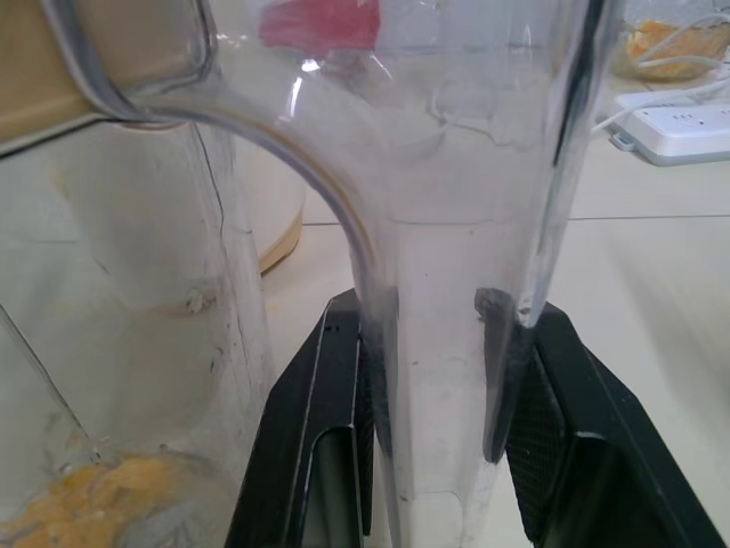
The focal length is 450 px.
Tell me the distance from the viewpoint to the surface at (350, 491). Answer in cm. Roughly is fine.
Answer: About 6 cm
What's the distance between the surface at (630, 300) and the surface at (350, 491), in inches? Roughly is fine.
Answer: About 9 in
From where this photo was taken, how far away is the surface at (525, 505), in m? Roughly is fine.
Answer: About 0.07 m
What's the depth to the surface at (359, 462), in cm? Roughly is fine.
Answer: About 6 cm
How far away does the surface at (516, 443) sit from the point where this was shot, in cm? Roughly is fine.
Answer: About 7 cm
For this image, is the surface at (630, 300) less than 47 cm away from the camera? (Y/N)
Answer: Y
